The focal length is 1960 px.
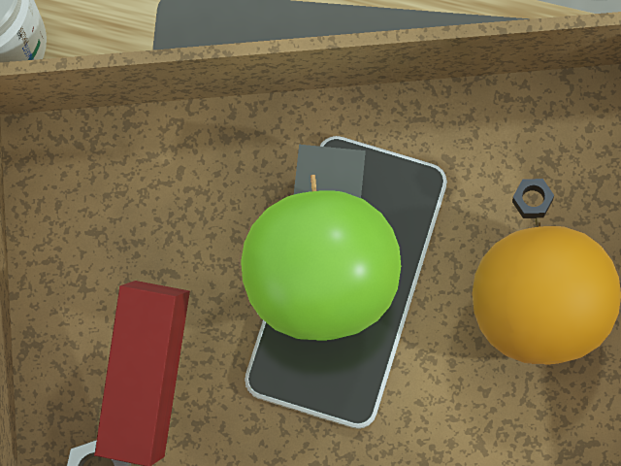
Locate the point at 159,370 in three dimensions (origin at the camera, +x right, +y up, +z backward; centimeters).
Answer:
(-7.9, -7.2, -102.4)

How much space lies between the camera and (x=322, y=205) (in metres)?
1.01

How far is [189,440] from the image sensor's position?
108.0cm

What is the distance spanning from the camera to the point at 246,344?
1092mm

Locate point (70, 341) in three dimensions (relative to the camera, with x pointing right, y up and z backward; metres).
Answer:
(-0.134, -0.060, -1.093)

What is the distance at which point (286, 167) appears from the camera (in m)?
1.11

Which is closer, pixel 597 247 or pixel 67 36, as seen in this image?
pixel 597 247

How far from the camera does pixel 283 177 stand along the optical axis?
1.11 meters

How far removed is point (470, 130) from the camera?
111.9 centimetres

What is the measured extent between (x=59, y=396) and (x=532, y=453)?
0.26 metres

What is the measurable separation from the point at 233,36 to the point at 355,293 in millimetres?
211

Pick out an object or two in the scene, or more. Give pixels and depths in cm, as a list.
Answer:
- nut (537, 187): 106.3 cm

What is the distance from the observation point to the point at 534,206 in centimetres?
110.9

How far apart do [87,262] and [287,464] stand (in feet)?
0.52

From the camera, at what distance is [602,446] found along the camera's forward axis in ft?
3.54

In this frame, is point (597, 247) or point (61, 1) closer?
point (597, 247)

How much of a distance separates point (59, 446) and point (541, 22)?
1.149ft
